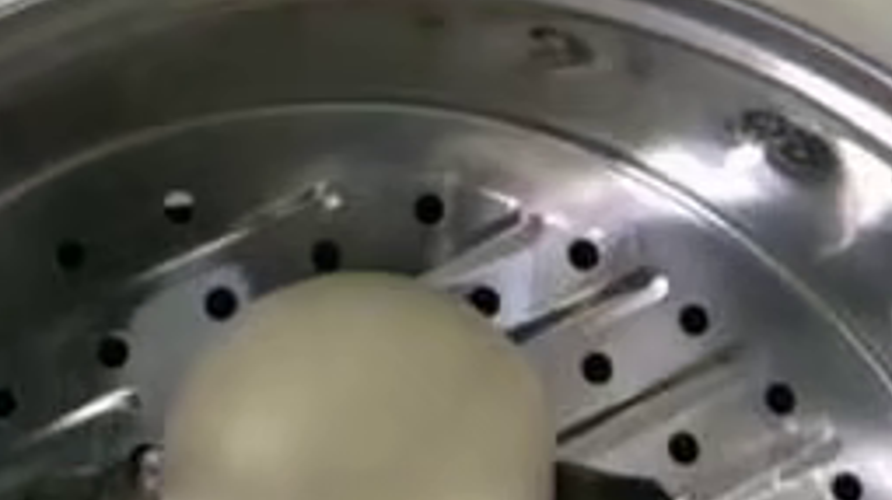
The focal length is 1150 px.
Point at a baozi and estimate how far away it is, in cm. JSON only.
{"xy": [355, 417], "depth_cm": 19.9}
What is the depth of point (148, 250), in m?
0.244
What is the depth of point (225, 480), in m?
0.201
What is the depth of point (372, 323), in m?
0.209
